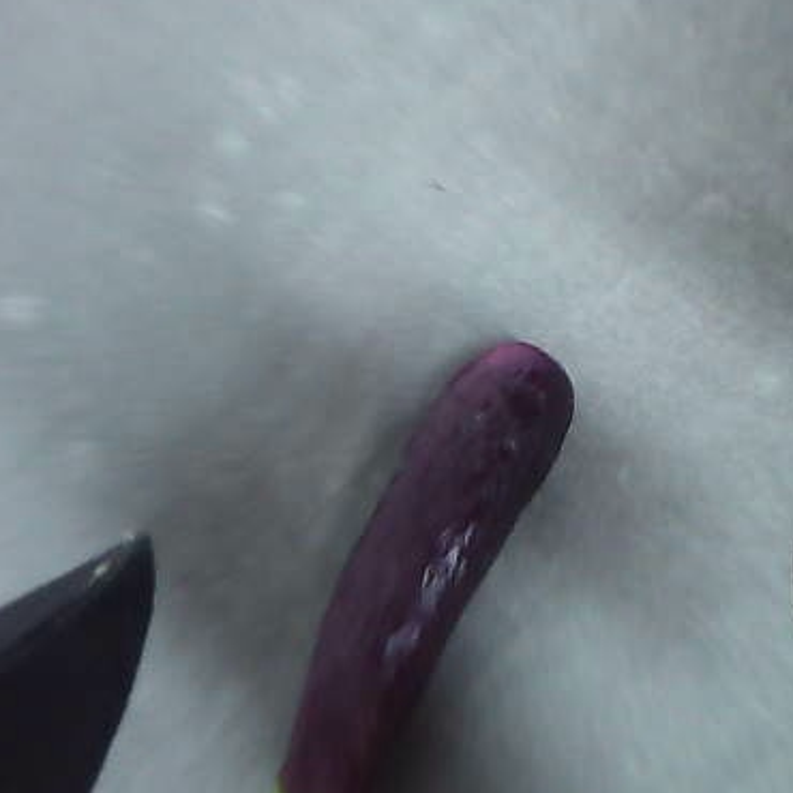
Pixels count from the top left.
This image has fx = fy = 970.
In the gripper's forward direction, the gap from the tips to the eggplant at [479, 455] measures 15 centimetres.
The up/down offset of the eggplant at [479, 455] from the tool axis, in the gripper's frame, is 6 centimetres down.
